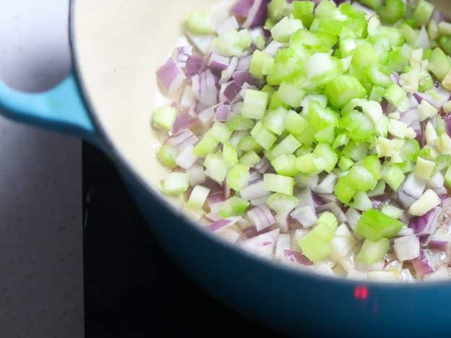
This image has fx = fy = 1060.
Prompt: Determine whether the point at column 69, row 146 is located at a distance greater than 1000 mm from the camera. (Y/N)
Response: N

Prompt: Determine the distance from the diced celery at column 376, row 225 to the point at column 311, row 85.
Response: around 69 mm

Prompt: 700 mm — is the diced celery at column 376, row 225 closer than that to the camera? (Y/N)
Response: Y

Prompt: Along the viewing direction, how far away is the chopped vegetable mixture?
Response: around 453 mm

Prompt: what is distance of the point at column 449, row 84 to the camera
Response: around 490 mm

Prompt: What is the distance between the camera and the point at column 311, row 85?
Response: around 459 mm

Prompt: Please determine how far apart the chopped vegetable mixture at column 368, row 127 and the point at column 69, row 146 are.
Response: around 137 mm

